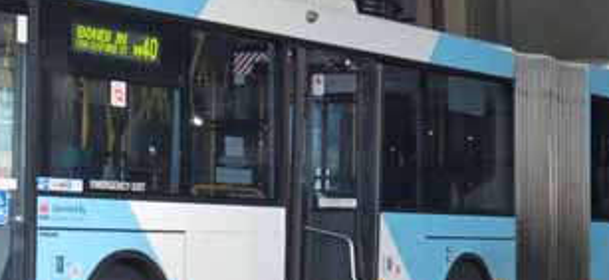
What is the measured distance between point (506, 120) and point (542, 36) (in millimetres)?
15987

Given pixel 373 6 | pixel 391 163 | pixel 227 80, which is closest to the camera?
pixel 227 80

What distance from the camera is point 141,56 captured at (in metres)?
11.7

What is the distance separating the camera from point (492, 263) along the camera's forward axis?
16650mm

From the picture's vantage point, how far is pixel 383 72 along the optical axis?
1478 centimetres

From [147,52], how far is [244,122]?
1229 millimetres

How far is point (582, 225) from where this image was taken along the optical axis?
1836 cm

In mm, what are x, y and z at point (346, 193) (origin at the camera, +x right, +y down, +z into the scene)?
(333, 431, 14304)

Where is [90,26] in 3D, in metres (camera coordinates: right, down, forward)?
(-1.36, -0.72, 11.25)

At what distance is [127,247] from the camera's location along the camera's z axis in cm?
1139

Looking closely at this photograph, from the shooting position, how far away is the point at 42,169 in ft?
35.2

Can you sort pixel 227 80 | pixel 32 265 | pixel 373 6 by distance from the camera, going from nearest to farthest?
pixel 32 265, pixel 227 80, pixel 373 6

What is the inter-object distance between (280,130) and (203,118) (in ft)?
3.31

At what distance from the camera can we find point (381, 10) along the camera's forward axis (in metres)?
27.2

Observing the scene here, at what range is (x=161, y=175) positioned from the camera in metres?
11.8

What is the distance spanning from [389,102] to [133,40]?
3706 millimetres

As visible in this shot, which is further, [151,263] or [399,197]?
[399,197]

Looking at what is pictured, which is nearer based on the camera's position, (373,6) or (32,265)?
(32,265)

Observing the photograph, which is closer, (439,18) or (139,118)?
(139,118)

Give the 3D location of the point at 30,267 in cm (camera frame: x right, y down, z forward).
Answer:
(-165, 77, 1061)

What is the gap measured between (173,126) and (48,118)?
1.33m

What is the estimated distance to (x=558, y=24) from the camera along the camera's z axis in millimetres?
33661

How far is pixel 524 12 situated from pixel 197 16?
20620mm
